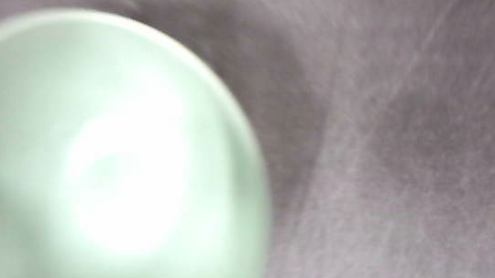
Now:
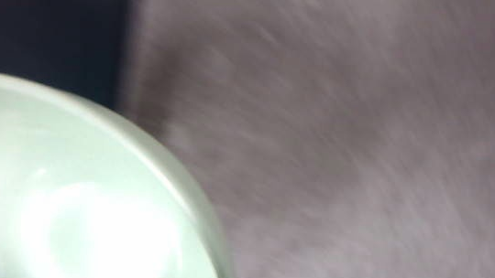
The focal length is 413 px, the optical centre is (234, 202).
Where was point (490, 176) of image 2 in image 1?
[409, 108]
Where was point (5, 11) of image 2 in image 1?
out of view
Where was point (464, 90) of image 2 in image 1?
[352, 12]
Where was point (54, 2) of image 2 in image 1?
out of view
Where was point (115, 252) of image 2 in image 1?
out of view
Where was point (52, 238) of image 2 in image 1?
out of view
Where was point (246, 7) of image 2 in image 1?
out of view
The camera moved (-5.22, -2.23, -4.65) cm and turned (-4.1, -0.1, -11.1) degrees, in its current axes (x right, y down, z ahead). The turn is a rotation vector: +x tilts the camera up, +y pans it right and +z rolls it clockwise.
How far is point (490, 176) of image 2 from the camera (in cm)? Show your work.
In image 1: (409, 108)
Lens distortion: small
With the camera's turn undone = (409, 108) rotated by (4.1, 0.1, 11.1) degrees = (431, 113)
Parallax in y = 113 - 176 = -63 px
Pixels from centre = 113 - 202 = -89 px
Depth = (focal length × move down - pixels from centre × move ahead) / parallax = (413 × (-2.23) - (-89) × (-4.65)) / (-63) = (-920.99 - 413.85) / (-63) = -1334.84 / (-63) = 21.2 cm
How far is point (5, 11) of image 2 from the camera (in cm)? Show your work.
In image 1: out of view, so can't triangulate
Depth by eye ≈ 24.2 cm
